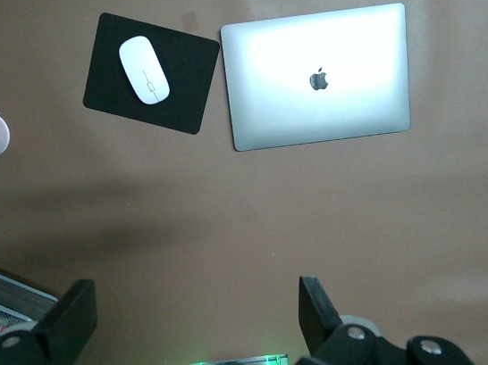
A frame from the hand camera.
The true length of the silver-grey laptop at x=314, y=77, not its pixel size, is 30.2 centimetres.
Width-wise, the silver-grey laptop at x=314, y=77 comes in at 20.9 centimetres.
